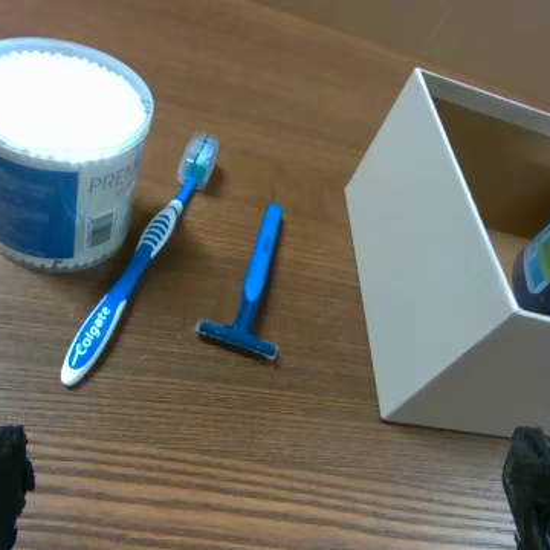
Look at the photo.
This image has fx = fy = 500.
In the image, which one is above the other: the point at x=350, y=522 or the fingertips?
The fingertips
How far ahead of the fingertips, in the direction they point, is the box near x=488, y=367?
Around 10.2 cm
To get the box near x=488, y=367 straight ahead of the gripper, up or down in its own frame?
Down
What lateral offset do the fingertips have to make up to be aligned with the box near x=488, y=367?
Right 9.4 cm
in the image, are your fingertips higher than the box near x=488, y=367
No
